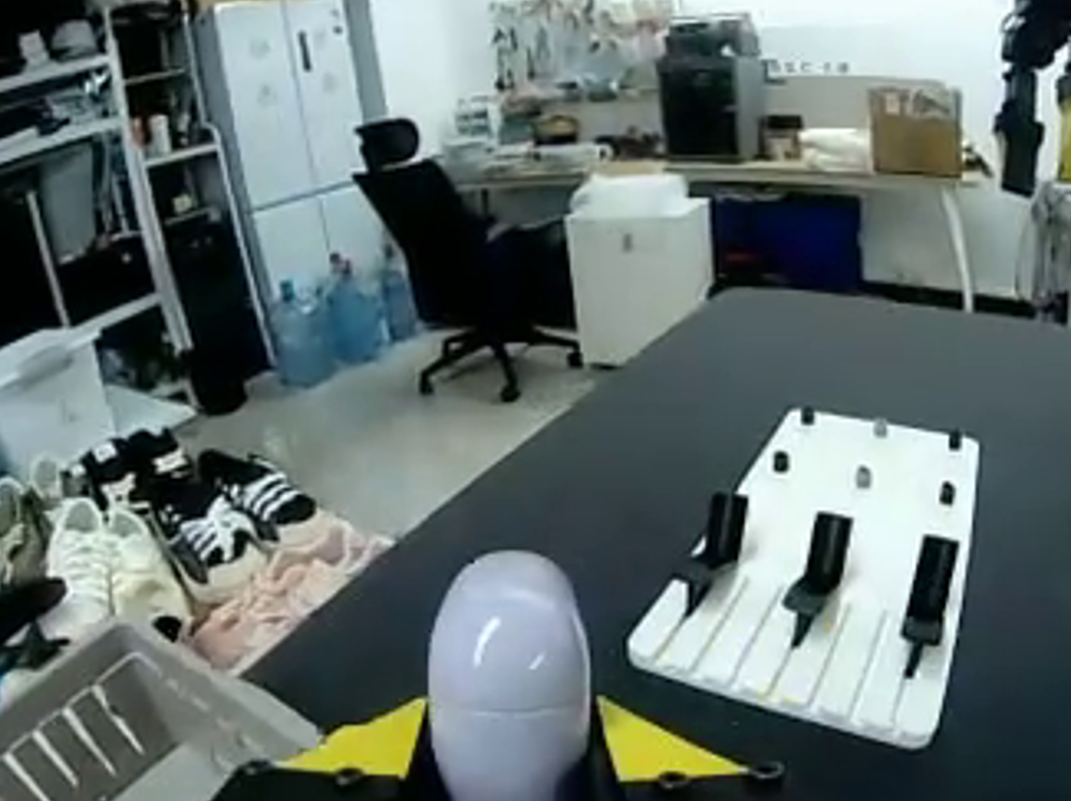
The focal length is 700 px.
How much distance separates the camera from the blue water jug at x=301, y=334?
116.2 in
